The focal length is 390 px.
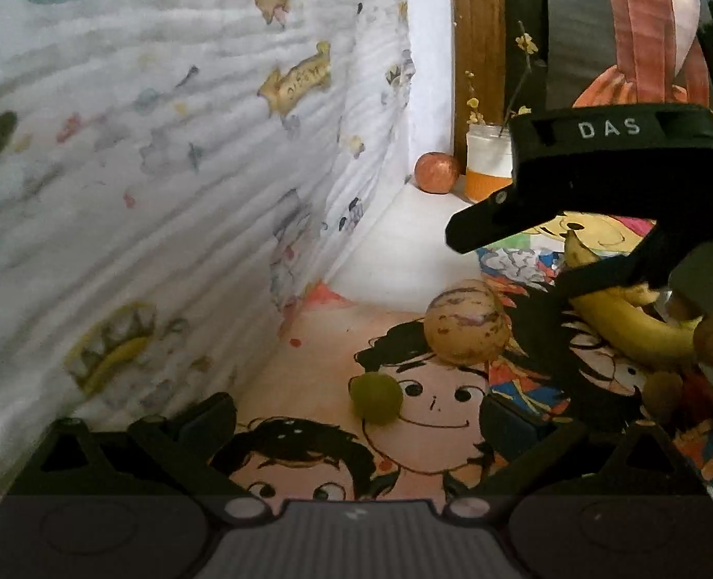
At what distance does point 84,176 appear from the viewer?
0.073m

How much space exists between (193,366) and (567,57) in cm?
82.2

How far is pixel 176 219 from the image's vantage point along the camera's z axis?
107mm

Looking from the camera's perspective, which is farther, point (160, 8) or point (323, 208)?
point (323, 208)

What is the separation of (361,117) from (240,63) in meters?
0.167

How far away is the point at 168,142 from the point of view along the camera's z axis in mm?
97

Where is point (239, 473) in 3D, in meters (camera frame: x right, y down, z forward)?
(-0.053, 0.083, 0.153)

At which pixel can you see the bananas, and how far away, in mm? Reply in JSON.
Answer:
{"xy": [628, 318], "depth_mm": 213}

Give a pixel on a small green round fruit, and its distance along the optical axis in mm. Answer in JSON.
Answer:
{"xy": [376, 398], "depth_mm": 182}

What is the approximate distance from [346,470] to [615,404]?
16.1cm

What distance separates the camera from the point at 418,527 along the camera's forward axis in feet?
0.172

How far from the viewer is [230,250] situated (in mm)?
138

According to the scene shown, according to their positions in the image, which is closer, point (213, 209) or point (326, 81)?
point (213, 209)

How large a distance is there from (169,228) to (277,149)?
0.071 metres

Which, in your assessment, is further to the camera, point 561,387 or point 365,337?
point 365,337

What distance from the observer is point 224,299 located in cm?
13.9

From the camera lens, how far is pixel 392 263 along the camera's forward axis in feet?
1.106

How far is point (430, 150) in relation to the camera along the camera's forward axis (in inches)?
22.31

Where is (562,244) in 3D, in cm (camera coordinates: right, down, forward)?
(22.6, -5.1, 37.8)

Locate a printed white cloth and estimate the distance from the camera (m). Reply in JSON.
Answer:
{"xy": [147, 178], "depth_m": 0.093}
